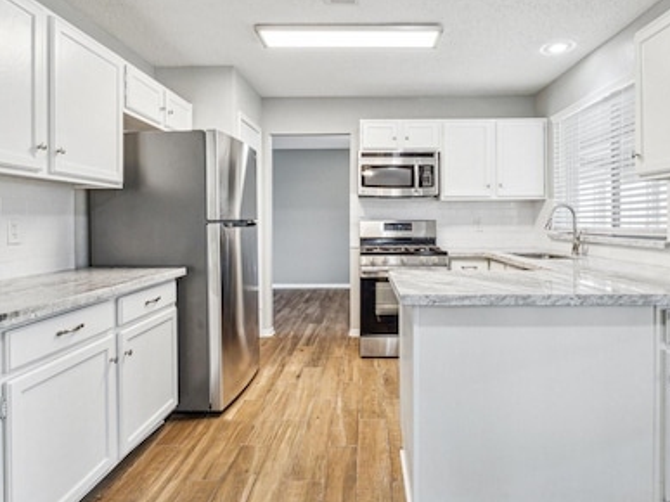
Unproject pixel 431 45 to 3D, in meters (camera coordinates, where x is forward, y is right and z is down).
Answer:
(3.15, 0.65, -1.37)

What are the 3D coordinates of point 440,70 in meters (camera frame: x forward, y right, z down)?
(3.80, 0.85, -1.46)

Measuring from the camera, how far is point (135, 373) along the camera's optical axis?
95.1 inches

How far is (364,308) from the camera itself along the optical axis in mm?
4192

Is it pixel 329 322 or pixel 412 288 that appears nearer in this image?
pixel 412 288

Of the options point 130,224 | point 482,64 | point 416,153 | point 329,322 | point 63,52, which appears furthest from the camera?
point 329,322

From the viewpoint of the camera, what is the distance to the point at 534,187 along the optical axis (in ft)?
14.3

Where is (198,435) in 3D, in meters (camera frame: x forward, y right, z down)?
(2.73, -0.72, 0.98)

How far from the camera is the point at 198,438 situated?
106 inches

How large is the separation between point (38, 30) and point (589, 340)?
98.3 inches

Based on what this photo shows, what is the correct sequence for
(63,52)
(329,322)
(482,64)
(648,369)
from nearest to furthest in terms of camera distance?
(648,369) < (63,52) < (482,64) < (329,322)

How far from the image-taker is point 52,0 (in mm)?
2619

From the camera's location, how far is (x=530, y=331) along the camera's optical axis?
1.75m

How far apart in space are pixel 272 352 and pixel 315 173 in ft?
14.8

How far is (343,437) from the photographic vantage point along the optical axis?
2652 millimetres

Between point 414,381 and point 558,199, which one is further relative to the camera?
point 558,199

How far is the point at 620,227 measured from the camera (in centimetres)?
312

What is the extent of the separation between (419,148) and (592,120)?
4.79 feet

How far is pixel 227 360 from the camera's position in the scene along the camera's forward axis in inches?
121

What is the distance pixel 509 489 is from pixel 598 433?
38 cm

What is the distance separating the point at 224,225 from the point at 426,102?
8.72 feet

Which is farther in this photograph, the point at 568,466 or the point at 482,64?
the point at 482,64

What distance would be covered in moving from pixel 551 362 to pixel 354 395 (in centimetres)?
172
